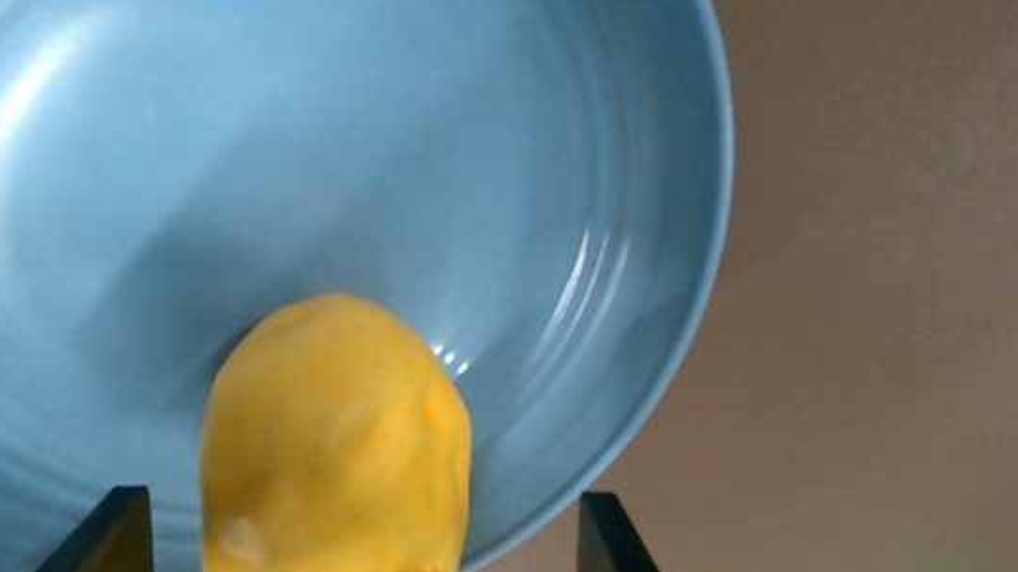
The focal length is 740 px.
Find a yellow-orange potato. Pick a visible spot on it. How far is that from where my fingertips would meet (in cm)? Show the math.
Where the fingertips would meet: pixel (371, 506), depth ~ 16.4 cm
Yellow-orange potato: pixel (340, 493), depth ~ 12.7 cm
Forward = object depth - fingertip depth = 12.7 - 16.4 = -3.7 cm
Right of the fingertips ~ -0.3 cm
Down from the fingertips ~ -1.6 cm
Distance = sqrt(forward**2 + right**2 + down**2) = sqrt((-3.7)**2 + (-0.3)**2 + (-1.6)**2) = 4.0 cm
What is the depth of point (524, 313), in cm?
17.7
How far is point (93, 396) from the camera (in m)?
0.163
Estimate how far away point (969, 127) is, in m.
0.185
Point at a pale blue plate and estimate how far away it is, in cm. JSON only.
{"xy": [624, 67], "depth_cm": 14.8}
